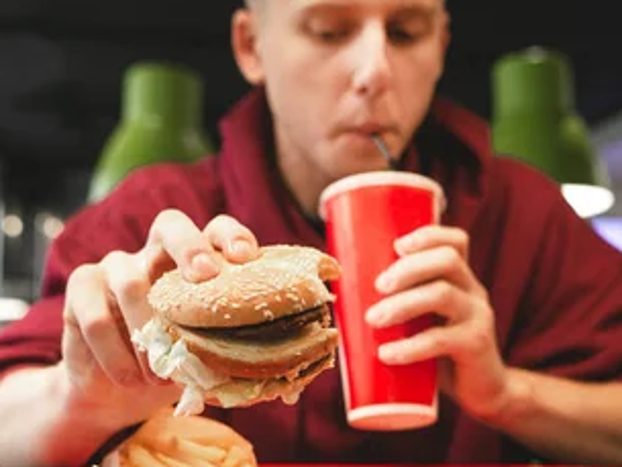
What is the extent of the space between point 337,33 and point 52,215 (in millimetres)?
10513

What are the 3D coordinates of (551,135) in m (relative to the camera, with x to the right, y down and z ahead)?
(0.87, -0.36, 3.85)

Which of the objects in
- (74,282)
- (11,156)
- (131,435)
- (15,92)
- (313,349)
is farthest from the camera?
(11,156)

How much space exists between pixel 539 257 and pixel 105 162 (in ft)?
7.74

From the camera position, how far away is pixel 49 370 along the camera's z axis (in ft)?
3.69

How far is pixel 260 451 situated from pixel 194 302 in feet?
2.05

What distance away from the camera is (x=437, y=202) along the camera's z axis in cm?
112

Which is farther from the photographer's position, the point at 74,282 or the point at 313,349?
the point at 74,282

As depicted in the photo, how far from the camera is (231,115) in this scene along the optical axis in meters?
1.50

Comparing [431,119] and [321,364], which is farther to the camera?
[431,119]

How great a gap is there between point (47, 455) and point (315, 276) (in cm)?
53

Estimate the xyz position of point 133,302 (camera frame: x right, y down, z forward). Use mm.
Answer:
(-139, 54, 794)

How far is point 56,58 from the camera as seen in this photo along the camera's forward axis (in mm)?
7736

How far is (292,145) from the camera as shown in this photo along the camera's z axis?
54.3 inches

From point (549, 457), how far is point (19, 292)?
5456mm

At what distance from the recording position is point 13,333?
1290 millimetres

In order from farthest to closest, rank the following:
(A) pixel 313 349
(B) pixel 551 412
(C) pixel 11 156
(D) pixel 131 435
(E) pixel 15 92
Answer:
1. (C) pixel 11 156
2. (E) pixel 15 92
3. (B) pixel 551 412
4. (D) pixel 131 435
5. (A) pixel 313 349

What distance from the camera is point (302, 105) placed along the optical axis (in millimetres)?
1309

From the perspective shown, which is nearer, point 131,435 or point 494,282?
point 131,435

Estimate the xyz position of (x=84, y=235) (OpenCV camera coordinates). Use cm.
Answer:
(-31, 0, 138)

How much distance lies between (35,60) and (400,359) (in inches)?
286

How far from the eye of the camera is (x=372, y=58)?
1.23 metres

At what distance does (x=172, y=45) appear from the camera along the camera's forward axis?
740 cm
